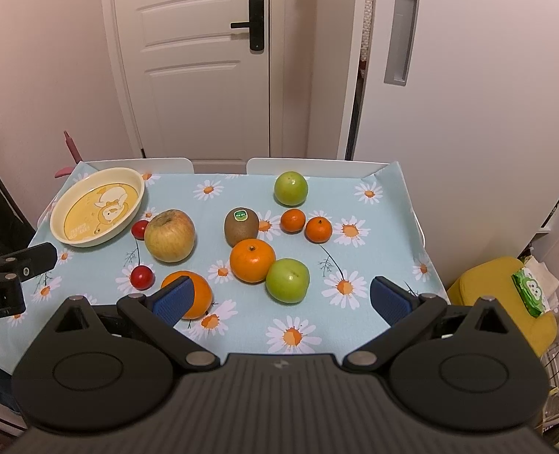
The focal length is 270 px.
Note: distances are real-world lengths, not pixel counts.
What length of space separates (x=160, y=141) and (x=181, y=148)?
13.6 cm

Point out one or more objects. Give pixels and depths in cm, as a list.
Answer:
- big apple (169,235): 32.8 cm
- kiwi (241,227): 37.4 cm
- light blue tablecloth (372,245): 39.5 cm
- plate (136,179): 45.8 cm

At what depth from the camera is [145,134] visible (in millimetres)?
1365

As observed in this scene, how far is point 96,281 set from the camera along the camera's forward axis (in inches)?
13.25

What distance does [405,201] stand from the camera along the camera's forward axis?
40.5 centimetres

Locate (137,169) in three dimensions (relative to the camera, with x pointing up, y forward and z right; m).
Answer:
(0.115, 0.498, -0.289)

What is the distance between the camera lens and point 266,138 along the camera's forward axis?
1.39m

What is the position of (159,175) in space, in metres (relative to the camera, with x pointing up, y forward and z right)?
(0.100, 0.503, -0.238)

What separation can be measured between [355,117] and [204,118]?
103.2 cm

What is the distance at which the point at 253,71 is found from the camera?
3.685 ft

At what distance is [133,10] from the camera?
84.7 cm

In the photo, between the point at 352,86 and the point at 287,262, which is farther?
the point at 352,86

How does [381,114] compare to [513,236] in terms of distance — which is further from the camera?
[513,236]

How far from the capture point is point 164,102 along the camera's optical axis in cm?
123.3

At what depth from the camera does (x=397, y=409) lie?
0.133ft

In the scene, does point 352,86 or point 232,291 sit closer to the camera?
point 232,291

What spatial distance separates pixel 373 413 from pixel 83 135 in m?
1.38

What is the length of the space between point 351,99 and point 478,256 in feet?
2.53
